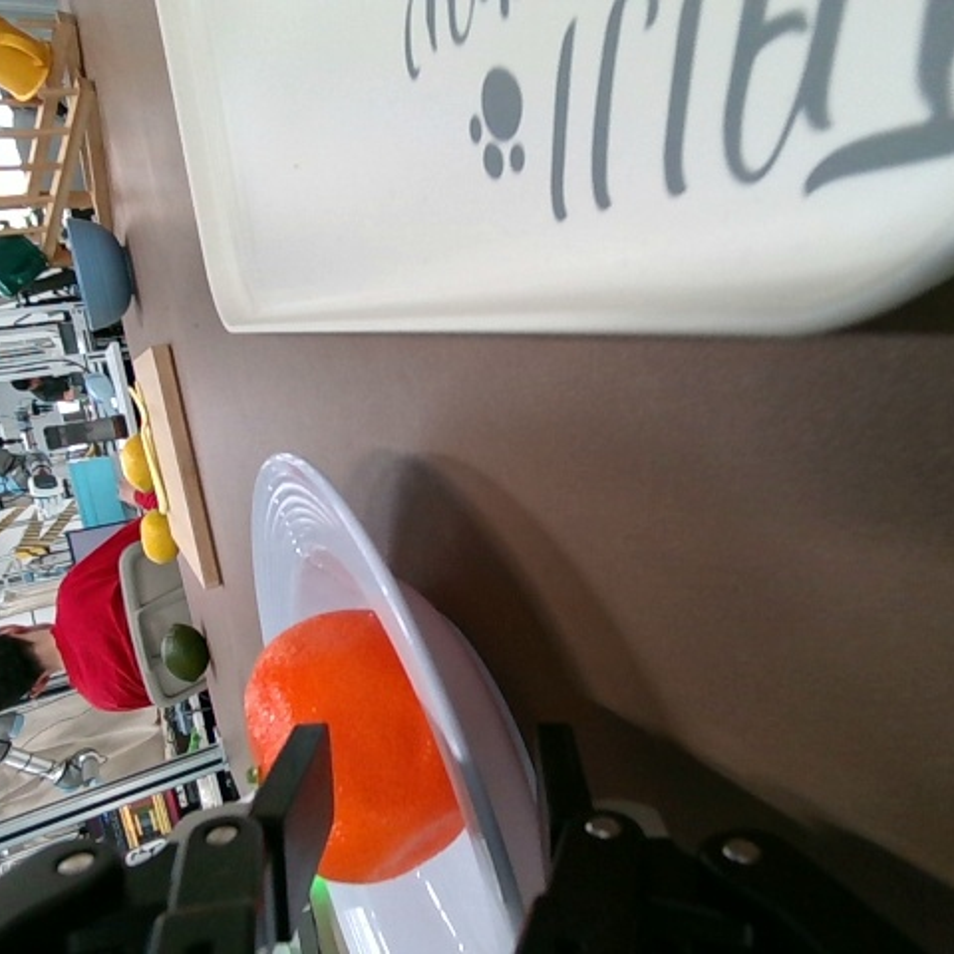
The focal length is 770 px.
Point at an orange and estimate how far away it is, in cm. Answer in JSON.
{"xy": [332, 670], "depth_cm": 18.6}
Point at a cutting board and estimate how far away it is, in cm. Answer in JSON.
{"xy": [156, 368], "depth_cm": 73.0}
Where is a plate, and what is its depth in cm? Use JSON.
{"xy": [466, 899], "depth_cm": 23.3}
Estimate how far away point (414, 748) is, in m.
0.177
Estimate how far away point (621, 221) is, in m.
0.119
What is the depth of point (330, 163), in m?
0.225
